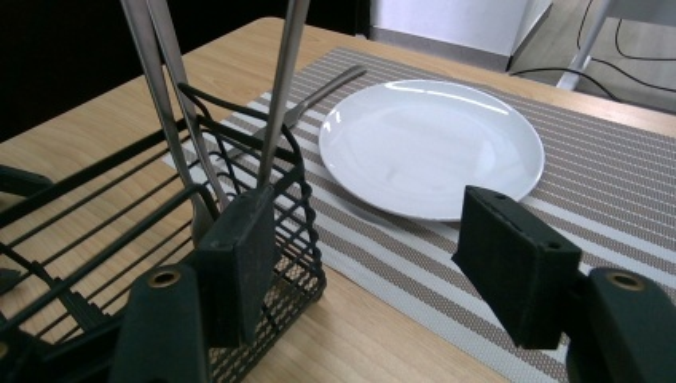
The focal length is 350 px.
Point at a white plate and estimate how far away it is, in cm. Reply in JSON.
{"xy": [421, 138], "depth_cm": 34.0}
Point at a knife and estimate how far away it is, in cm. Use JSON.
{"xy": [294, 114], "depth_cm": 37.9}
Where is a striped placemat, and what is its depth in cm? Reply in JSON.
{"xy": [601, 197], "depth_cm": 28.3}
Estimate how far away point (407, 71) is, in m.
0.442
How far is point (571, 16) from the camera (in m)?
2.024
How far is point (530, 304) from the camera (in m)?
0.072
